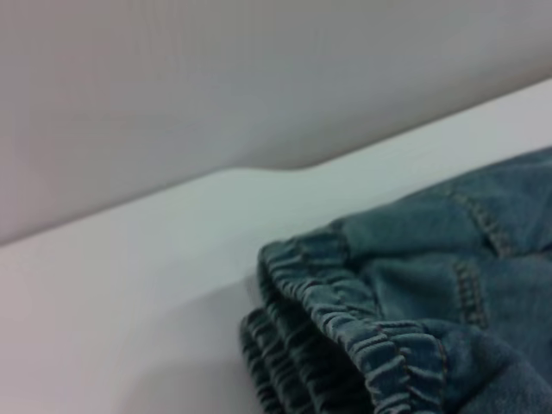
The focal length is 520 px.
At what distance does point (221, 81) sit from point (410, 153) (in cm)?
13.8

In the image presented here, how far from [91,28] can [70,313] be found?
14.5 centimetres

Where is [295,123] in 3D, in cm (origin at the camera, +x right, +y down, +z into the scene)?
(1.7, -5.7, 34.8)

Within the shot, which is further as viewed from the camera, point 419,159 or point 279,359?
point 419,159

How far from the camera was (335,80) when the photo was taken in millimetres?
337

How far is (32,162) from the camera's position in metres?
0.284

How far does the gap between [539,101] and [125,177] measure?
0.975 feet

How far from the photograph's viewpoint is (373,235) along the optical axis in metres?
0.264

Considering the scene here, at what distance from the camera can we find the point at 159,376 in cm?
25.6

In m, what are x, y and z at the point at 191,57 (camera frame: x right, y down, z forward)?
(-0.042, -0.081, 0.280)

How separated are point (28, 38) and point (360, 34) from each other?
18.5 cm

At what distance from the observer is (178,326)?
271 millimetres

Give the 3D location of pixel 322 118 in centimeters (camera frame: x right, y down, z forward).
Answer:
(3.5, -6.2, 35.6)

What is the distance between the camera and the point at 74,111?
274mm

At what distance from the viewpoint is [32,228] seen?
314mm

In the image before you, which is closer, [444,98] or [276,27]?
[276,27]

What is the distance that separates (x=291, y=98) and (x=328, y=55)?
0.034 metres

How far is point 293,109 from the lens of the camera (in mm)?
339

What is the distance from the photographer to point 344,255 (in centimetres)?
26.0

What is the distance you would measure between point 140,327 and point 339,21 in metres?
0.204
